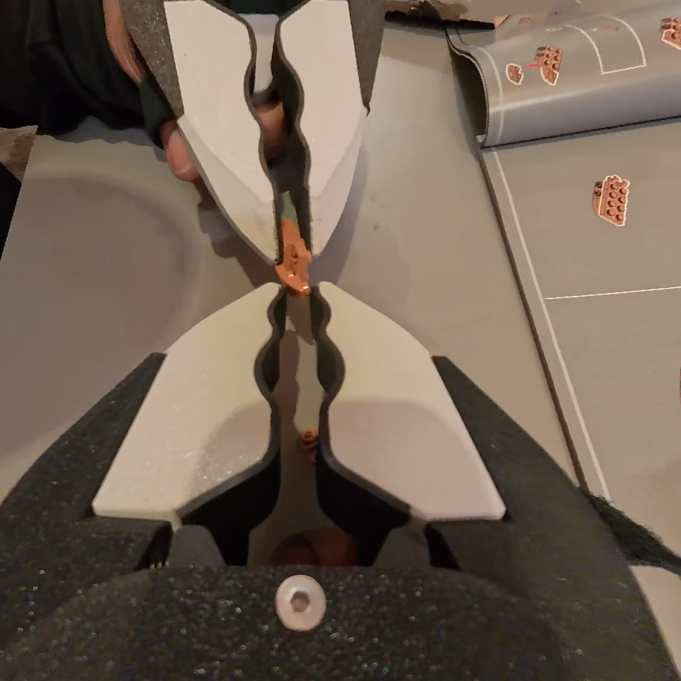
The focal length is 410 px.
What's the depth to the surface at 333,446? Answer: 7.5 cm.
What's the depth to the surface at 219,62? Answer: 13.0 cm.
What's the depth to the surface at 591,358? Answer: 17.0 cm.
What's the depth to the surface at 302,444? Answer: 16.8 cm.
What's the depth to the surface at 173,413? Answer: 7.8 cm.
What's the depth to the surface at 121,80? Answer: 22.6 cm.
